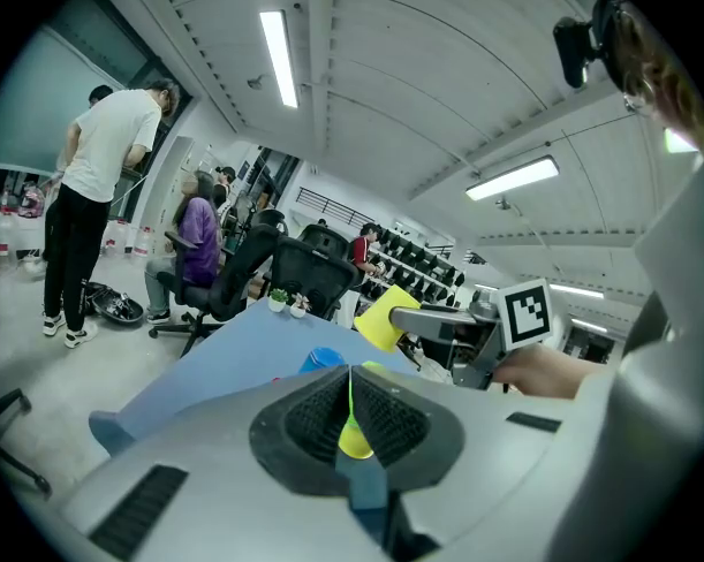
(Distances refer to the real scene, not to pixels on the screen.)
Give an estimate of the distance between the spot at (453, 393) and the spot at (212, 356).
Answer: 41.0cm
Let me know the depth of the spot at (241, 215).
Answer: 375.4cm
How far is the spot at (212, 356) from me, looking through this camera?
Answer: 28.2cm
